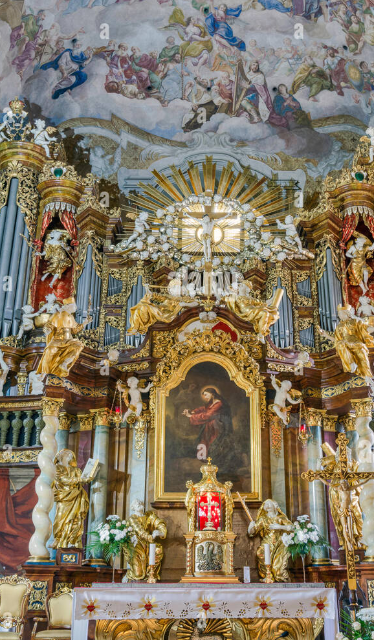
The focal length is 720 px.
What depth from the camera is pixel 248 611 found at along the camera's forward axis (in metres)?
7.81

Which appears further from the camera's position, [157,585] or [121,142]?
[121,142]

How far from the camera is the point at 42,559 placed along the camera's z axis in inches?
421

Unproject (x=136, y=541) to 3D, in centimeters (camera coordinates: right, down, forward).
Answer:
(-75, 333, 1081)

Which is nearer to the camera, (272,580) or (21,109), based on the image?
(272,580)

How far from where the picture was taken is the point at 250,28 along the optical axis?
49.3 feet

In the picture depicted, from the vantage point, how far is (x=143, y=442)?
39.2 ft

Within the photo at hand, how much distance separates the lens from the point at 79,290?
1385 centimetres

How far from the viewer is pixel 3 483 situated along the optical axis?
1238 cm

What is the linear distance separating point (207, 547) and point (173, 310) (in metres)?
3.95

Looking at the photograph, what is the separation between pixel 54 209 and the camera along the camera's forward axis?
14.5 metres

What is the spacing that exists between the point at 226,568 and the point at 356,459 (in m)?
2.89

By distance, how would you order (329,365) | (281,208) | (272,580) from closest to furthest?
1. (272,580)
2. (329,365)
3. (281,208)

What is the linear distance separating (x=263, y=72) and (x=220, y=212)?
3.41m

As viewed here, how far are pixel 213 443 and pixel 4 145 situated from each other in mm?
7648

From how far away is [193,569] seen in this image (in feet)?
34.5

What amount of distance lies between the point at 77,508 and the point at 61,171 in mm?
6863

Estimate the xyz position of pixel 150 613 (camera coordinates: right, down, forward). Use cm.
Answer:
(-40, 318, 780)

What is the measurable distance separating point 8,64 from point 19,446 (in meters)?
7.74

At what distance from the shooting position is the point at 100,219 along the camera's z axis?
14418 mm

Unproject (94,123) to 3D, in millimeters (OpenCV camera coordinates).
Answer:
(-2014, -4257, 15547)

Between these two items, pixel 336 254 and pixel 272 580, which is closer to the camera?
pixel 272 580

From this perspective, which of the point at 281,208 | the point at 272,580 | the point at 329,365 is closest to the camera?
the point at 272,580
